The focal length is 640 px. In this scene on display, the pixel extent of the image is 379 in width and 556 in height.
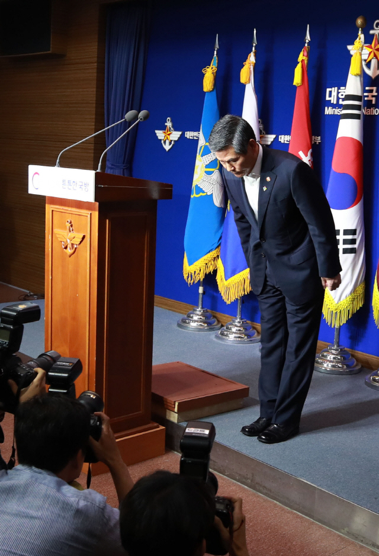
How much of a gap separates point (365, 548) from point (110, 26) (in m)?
4.77

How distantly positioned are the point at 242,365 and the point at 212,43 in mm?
2560

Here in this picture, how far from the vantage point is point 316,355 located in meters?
4.21

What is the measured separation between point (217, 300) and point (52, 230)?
2.54 metres

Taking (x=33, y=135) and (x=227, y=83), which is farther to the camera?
(x=33, y=135)

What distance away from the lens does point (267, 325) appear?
2.94m

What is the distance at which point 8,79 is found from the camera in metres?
6.60

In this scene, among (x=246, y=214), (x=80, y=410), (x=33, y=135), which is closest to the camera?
(x=80, y=410)

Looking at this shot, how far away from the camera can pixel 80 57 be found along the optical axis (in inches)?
227

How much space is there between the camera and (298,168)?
2.66m

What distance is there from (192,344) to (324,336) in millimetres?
922

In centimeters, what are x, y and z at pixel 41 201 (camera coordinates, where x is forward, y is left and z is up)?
(629, 147, 76)

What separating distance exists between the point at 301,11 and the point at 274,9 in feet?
0.84

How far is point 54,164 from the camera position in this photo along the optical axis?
613 cm

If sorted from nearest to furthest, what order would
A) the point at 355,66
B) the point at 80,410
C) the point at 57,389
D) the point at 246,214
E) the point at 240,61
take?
the point at 80,410, the point at 57,389, the point at 246,214, the point at 355,66, the point at 240,61

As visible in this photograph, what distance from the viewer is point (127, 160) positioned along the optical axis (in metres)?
5.68

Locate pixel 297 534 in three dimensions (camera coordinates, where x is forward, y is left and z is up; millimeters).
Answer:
(2357, -401, -950)

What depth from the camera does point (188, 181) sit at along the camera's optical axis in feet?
17.3

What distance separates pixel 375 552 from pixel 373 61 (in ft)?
9.37

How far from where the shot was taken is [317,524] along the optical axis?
2443 mm

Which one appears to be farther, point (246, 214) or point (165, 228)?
point (165, 228)

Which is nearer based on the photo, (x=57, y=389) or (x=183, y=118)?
(x=57, y=389)

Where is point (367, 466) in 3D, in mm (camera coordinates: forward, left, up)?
(2676, -749, -795)
